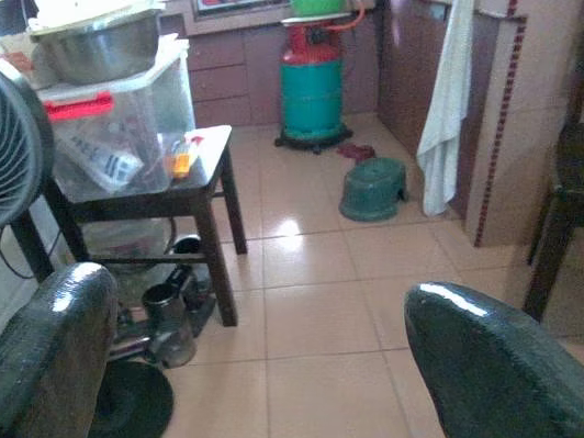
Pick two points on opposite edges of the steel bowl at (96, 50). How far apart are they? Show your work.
True span: about 22.6 cm
Edge pixels: (48, 62), (158, 35)
Span in pixels = sqrt((158 - 48)^2 + (62 - 35)^2) = 113 px
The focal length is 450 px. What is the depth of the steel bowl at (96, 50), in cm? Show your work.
Distance = focal length * true span / span in pixels = 450 * 22.6 / 113 = 90.0 cm
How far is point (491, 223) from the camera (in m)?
1.30
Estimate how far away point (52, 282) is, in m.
0.09
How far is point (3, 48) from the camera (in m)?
0.91
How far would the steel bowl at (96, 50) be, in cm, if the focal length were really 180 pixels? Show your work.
Distance = focal length * true span / span in pixels = 180 * 22.6 / 113 = 36.0 cm
